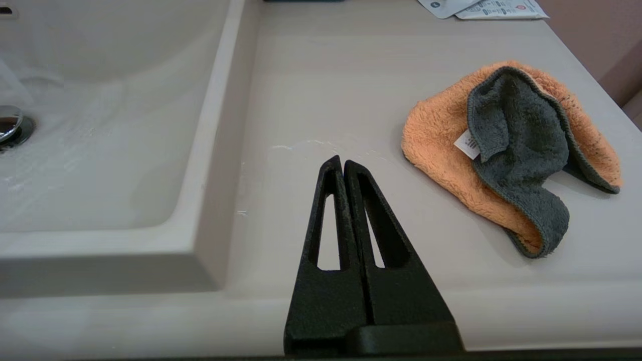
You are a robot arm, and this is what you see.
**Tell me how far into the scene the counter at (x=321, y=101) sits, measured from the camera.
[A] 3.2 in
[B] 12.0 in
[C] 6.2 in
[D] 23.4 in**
B

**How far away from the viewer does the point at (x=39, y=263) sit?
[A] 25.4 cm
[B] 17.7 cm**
B

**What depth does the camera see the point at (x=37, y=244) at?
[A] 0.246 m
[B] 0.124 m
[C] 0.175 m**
C

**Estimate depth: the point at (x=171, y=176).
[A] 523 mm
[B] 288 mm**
B

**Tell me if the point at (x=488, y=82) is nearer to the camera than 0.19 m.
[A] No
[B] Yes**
A

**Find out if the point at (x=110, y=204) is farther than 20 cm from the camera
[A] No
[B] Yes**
B

